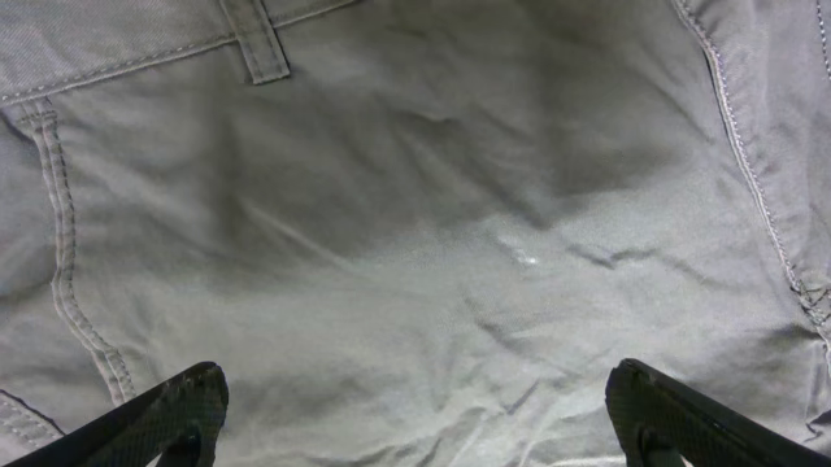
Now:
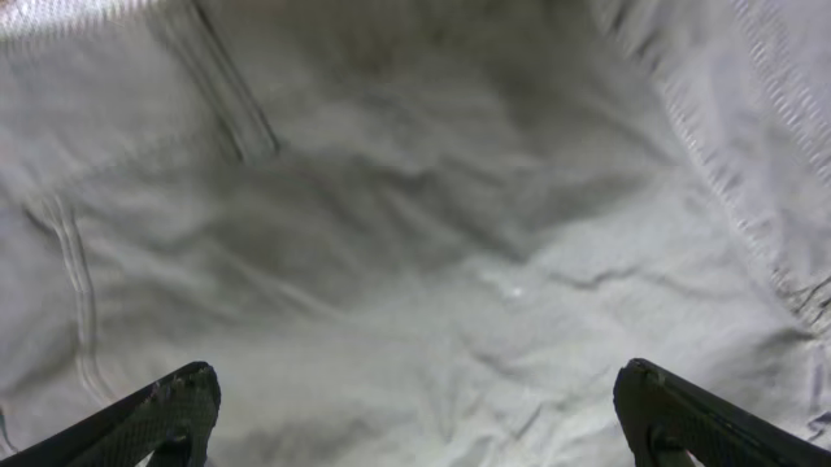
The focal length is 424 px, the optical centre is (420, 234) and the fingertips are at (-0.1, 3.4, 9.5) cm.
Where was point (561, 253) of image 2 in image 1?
[583, 224]
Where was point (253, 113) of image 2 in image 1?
[268, 29]
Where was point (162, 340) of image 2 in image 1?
[148, 273]
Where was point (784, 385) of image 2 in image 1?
[785, 382]
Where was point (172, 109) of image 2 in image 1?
[176, 13]
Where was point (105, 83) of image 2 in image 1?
out of view
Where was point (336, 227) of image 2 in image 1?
[349, 169]
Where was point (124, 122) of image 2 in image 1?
[120, 22]
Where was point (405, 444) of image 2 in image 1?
[396, 408]
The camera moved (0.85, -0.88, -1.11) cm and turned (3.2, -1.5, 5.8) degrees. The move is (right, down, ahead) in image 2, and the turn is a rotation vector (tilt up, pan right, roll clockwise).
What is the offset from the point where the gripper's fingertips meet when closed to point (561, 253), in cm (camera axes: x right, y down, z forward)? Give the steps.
Same point in image 1: (583, 224)
Lens distortion: small
With the camera's turn undone = (583, 224) rotated by (-3.2, 1.5, -5.8) degrees = (595, 231)
Shift in x = 595 − 561 = 34 px
Pixels from centre = 595 − 420 = 175 px
Depth = (focal length × move right − pixels from centre × move ahead) ÷ shift = (424 × 0.85 − 175 × (-1.11)) ÷ 34 = (360.4 − (-194.25)) ÷ 34 = 554.65 ÷ 34 = 16.3 cm
Right of the camera = (x − centre x) × depth ÷ focal length = (561 − 420) × 16.3 ÷ 424 = 5.4 cm
Down from the camera = (y − centre y) × depth ÷ focal length = (253 − 234) × 16.3 ÷ 424 = 0.7 cm
From the fingertips = (right, down, depth) − fingertips = (5.4, 0.7, 16.3) − (-0.1, 3.4, 9.5) = (5.5, -2.7, 6.8) cm
If I closed now, would that point be between the fingertips? no
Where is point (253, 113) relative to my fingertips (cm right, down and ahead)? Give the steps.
Same point in image 1: (268, 29)
Lens distortion: small
With the camera's turn undone = (268, 29) rotated by (-3.2, 1.5, -5.8) degrees = (266, 74)
Shift in y = 74 − 113 = -39 px
Pixels from centre = 74 − 234 = -160 px
Depth = (focal length × move down − pixels from centre × move ahead) ÷ shift = (424 × (-0.88) − (-160) × (-1.11)) ÷ (-39) = (-373.12 − 177.6) ÷ (-39) = -550.72 ÷ (-39) = 14.1 cm
Right of the camera = (x − centre x) × depth ÷ focal length = (253 − 420) × 14.1 ÷ 424 = -5.6 cm
Down from the camera = (y − centre y) × depth ÷ focal length = (113 − 234) × 14.1 ÷ 424 = -4.0 cm
From the fingertips = (right, down, depth) − fingertips = (-5.6, -4.0, 14.1) − (-0.1, 3.4, 9.5) = (-5.5, -7.4, 4.6) cm
If I closed now, would that point be between the fingertips? no
